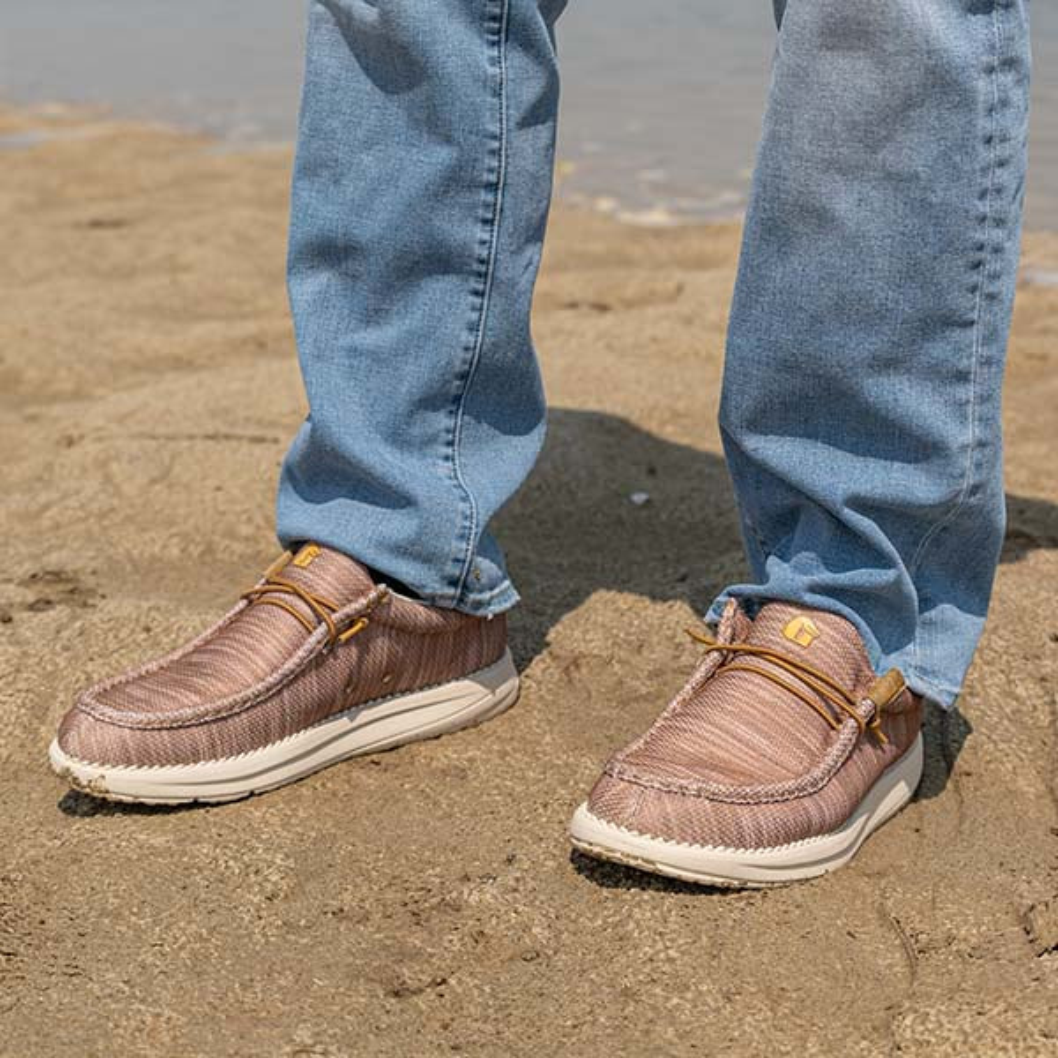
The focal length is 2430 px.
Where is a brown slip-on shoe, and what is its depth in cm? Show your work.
Pixel: (286, 688)
Endpoints: (50, 755), (505, 628)
Span in pixels = sqrt((505 - 50)^2 + (755 - 628)^2) = 472 px
Real span: about 27.5 cm
Depth = focal length * real span / span in pixels = 2430 * 27.5 / 472 = 141.6 cm
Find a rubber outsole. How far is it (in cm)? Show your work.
Pixel: (302, 746)
Endpoints: (76, 789), (517, 693)
Span in pixels = sqrt((517 - 76)^2 + (789 - 693)^2) = 451 px
Real span: about 26.5 cm
Depth = focal length * real span / span in pixels = 2430 * 26.5 / 451 = 142.8 cm
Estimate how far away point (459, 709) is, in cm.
147.8
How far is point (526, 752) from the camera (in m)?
1.461
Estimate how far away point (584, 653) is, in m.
1.580
